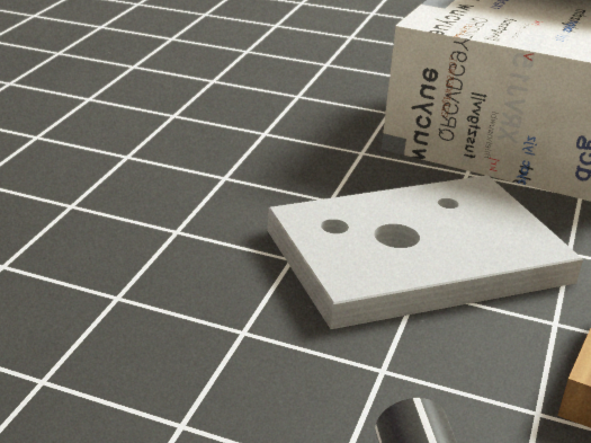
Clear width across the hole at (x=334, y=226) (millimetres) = 10
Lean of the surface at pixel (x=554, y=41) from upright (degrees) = 90
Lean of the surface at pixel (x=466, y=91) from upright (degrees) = 0
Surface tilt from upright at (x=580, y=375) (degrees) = 89
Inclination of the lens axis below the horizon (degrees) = 31
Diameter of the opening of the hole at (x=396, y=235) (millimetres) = 15
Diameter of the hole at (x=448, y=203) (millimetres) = 7
